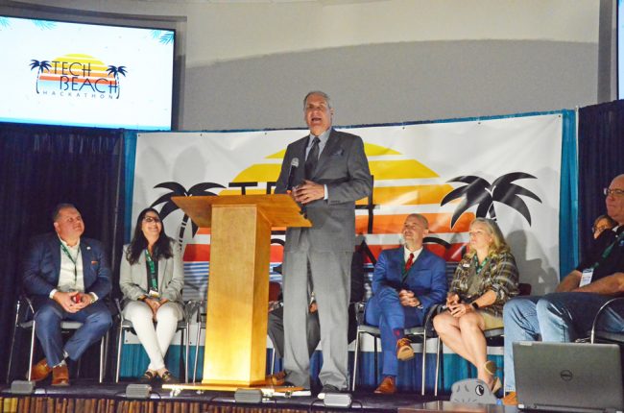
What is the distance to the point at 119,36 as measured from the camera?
682 centimetres

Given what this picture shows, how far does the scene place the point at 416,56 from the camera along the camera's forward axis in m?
6.54

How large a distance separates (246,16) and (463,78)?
1.96 metres

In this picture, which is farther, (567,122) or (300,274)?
(567,122)

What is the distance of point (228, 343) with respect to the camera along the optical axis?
3812 mm

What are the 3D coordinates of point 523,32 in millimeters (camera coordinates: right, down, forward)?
(1633, -1344, 6215)

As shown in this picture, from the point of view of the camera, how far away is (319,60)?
6770mm

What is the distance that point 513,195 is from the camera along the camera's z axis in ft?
18.7

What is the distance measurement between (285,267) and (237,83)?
289cm

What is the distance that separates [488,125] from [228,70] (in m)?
2.35

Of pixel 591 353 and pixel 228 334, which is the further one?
pixel 228 334

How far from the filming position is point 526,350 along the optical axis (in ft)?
11.0

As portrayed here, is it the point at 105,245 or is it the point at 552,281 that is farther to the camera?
the point at 105,245

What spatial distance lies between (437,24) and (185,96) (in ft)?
7.25

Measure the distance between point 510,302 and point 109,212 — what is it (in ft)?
11.4

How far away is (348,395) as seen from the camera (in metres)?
3.85

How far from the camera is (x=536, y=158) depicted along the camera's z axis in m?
5.68

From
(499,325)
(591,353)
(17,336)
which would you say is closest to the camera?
(591,353)

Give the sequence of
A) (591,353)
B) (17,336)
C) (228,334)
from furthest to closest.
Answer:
(17,336)
(228,334)
(591,353)

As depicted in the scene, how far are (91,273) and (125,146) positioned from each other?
127cm

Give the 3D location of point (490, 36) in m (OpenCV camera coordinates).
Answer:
(1.40, -1.33, 6.33)

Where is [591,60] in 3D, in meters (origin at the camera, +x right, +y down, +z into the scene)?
(2.07, -1.08, 5.97)

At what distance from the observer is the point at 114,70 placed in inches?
267
